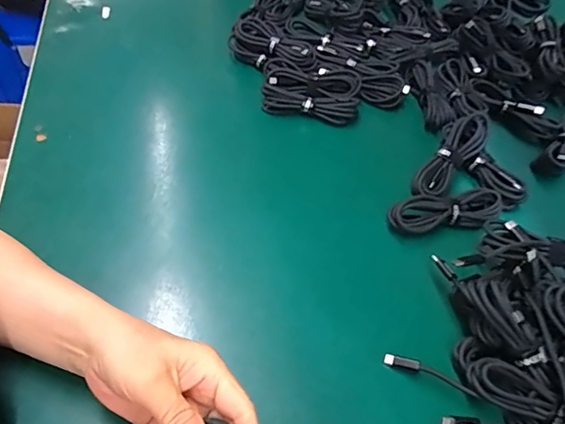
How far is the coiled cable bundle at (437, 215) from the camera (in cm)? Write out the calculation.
Opposite edges: (387, 220), (502, 205)
Physical size ≈ 11.1 cm
Apparent size = √((502 − 387)² + (220 − 205)²) = 116 px
Focal length ≈ 460 px
Distance from the camera = focal length × physical size ÷ apparent size = 460 × 11.1 ÷ 116 = 44.0 cm
